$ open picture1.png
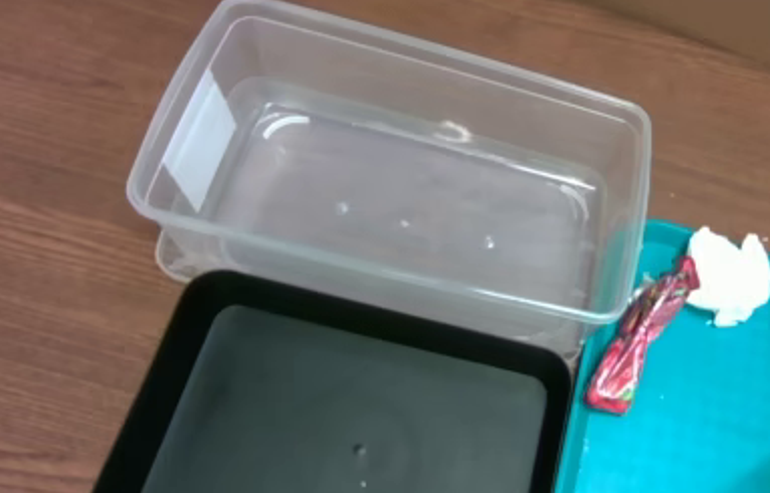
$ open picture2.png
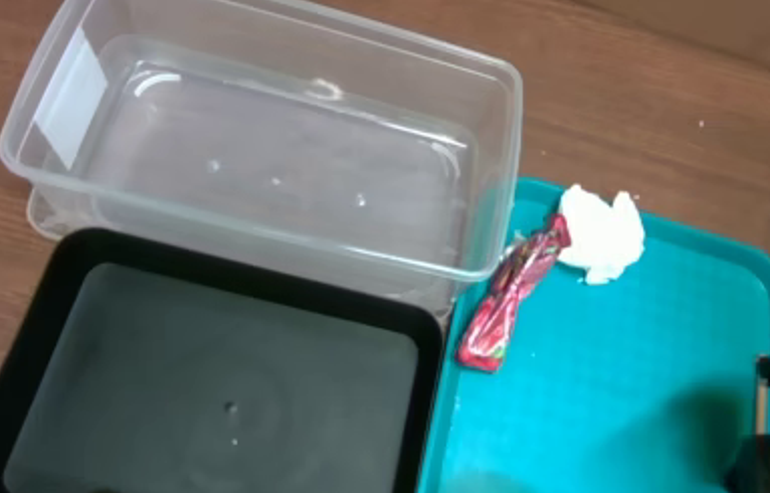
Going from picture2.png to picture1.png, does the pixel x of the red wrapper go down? no
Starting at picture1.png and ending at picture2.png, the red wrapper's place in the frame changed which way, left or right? left
